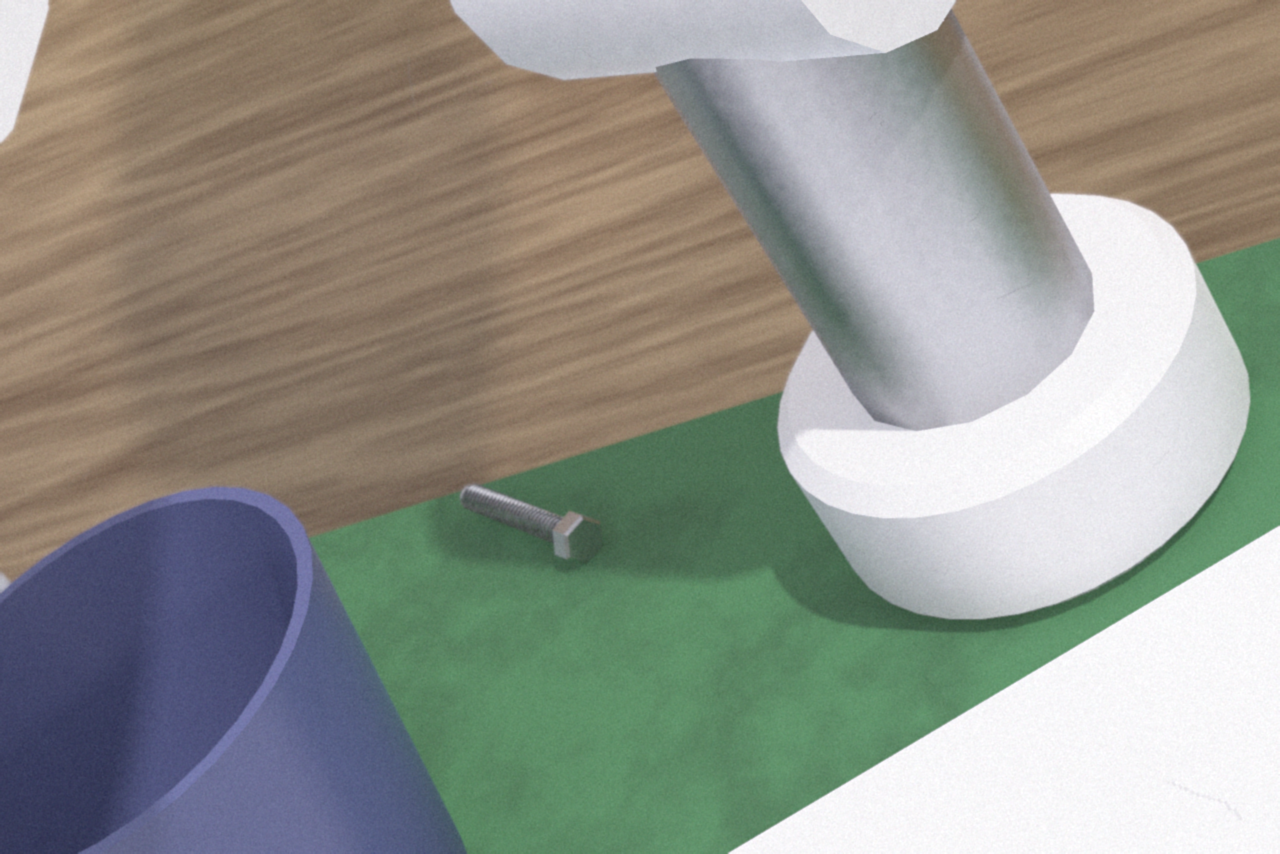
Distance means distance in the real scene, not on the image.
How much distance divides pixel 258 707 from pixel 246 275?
0.345 metres

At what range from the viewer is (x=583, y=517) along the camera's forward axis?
1.831ft

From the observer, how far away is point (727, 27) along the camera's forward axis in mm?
415

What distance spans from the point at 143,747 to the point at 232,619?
33mm

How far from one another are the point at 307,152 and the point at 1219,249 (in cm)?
24.6

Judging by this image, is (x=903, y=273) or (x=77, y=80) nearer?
(x=903, y=273)

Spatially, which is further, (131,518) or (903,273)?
(131,518)

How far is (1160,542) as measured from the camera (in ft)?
1.563

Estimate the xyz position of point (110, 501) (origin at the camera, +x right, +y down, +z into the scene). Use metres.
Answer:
(-0.164, 0.023, 0.847)

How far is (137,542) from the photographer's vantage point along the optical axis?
1.679 feet

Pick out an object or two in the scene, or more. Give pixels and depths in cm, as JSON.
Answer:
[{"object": "bolt", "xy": [538, 522], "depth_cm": 56.7}]

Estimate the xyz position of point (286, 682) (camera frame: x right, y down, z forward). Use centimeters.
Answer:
(-5.8, 4.2, 45.1)

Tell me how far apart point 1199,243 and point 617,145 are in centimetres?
15.6

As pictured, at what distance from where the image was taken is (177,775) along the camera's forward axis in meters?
0.530

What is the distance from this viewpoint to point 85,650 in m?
0.518

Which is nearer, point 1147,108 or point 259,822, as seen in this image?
point 259,822

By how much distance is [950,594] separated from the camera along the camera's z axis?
484mm

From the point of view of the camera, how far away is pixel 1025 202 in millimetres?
464
